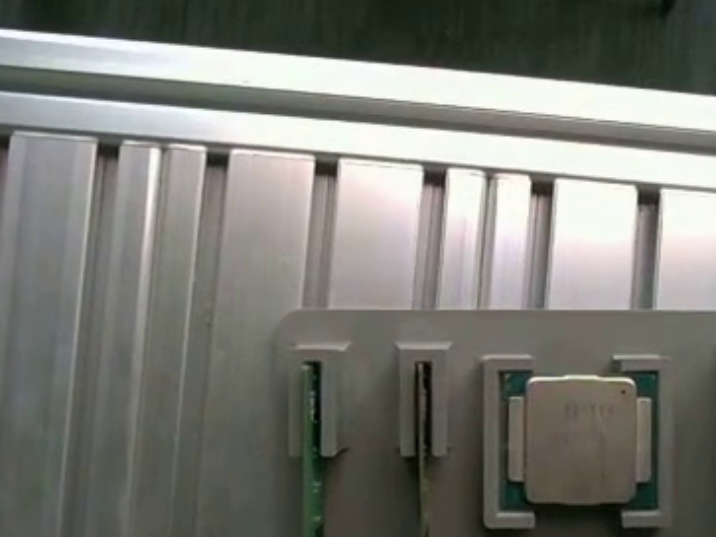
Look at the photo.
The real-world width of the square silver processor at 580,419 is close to 1.5 inches.
